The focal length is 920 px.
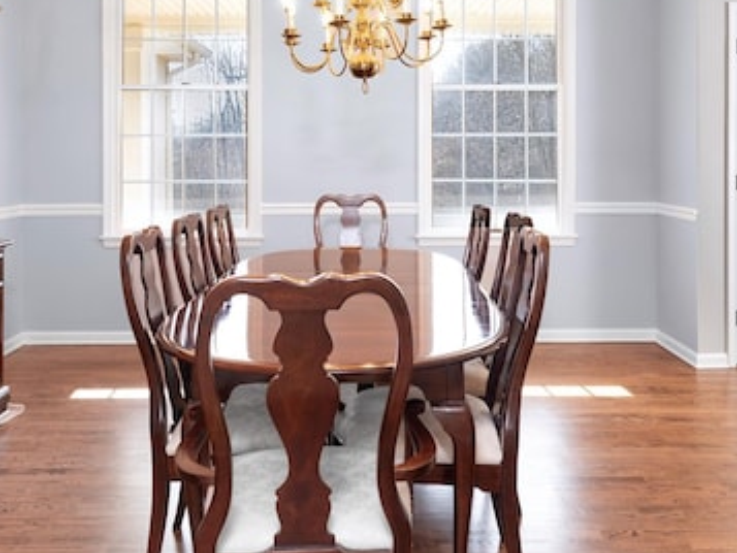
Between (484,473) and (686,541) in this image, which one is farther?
(686,541)

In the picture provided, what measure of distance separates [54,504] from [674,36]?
4408 millimetres

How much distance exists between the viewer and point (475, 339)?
221cm

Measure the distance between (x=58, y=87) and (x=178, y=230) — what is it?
3265 mm

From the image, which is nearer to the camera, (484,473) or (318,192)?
(484,473)

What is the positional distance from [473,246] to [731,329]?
2154 millimetres

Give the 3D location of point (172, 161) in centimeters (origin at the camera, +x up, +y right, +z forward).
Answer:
(75, -129, 606)

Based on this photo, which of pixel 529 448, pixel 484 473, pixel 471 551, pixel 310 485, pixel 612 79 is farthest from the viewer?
pixel 612 79

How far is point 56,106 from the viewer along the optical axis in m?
5.91

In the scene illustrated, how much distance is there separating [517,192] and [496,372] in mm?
3581

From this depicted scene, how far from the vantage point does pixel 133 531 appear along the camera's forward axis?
2965mm

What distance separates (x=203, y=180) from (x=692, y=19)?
3178 millimetres

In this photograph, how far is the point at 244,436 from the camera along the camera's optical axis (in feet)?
7.67

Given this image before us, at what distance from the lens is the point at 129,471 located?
11.6ft

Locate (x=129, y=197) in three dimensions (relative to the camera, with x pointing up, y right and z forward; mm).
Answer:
(524, -1573, 6072)

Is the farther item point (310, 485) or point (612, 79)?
point (612, 79)

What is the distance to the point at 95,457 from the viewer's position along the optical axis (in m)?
3.72

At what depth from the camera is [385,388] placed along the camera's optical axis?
9.25 ft

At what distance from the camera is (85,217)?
19.7 ft

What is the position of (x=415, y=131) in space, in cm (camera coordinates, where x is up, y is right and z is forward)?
(94, 31, 594)

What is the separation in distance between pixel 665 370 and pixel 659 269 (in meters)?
0.97

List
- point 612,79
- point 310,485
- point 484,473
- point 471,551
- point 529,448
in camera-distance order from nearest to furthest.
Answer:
point 310,485, point 484,473, point 471,551, point 529,448, point 612,79

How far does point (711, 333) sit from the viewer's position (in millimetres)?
5342
